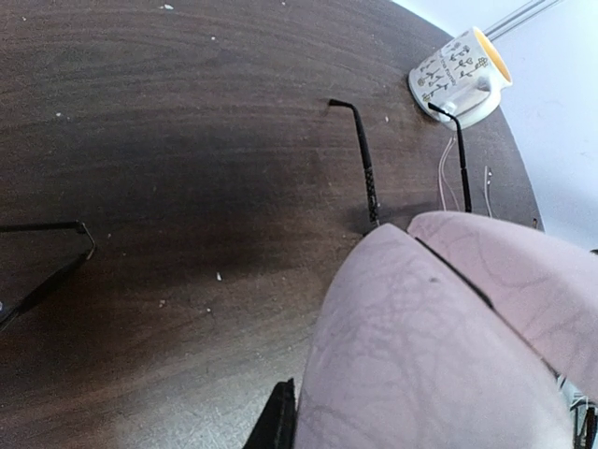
<question>Give the range difference of point (207, 80) relative to point (81, 371). [mm]</question>
<answer>86 mm</answer>
<question>From the camera, how far is point (248, 250)? [mm]</question>
<answer>203 mm</answer>
<question>Depth difference? point (565, 164) vs. point (256, 202). [mm]</question>
<answer>351 mm</answer>
<question>How far does point (178, 358) lie from the point of view of this shot? [mm]</question>
<answer>162 mm</answer>
